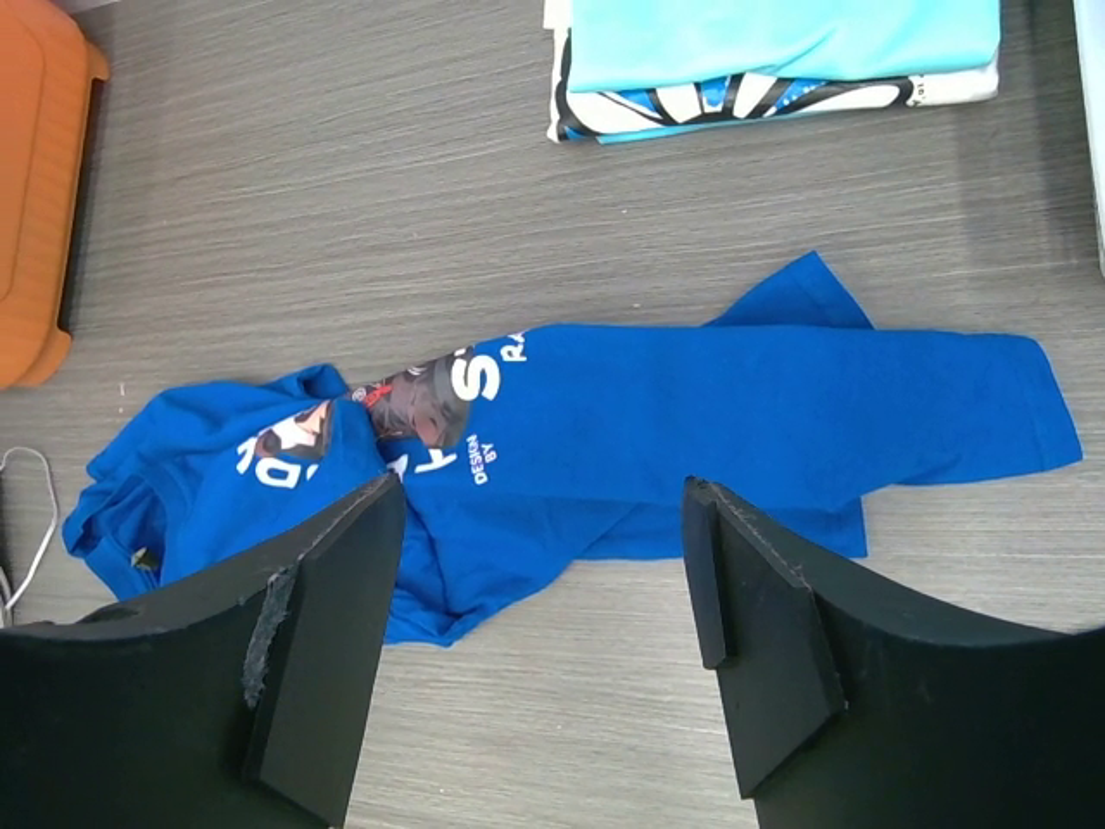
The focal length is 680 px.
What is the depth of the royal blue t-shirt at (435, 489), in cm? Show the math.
Physical size: about 63.2 cm
Opposite edges: (90, 563), (1045, 360)
Size in the image = sqrt((1045 - 90)^2 + (563 - 360)^2) = 976 px
Depth = focal length * physical size / size in the image = 680 * 63.2 / 976 = 44.0 cm
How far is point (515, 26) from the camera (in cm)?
48.0
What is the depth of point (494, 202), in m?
0.470
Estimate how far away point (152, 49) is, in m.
0.596
